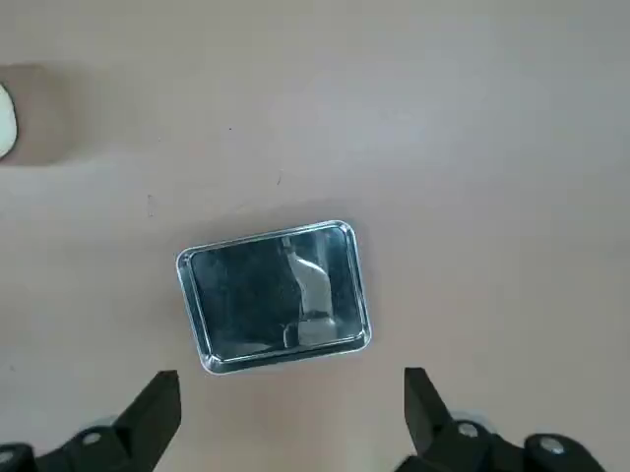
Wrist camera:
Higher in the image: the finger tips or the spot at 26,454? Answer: the finger tips
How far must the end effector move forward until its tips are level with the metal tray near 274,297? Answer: 41.8 cm
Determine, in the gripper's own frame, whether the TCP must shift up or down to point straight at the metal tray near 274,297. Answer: down
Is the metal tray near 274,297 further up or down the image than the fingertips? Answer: up
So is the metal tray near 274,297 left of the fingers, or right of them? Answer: left
